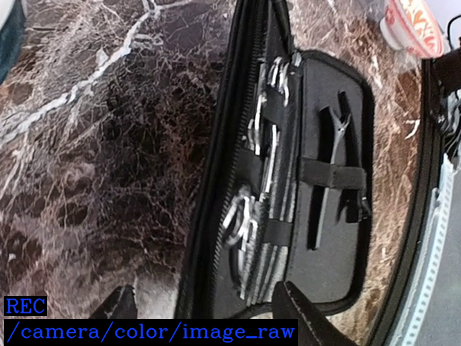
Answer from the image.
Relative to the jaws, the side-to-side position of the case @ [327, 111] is 11 centimeters to the right.
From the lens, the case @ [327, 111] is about 22 centimeters away.
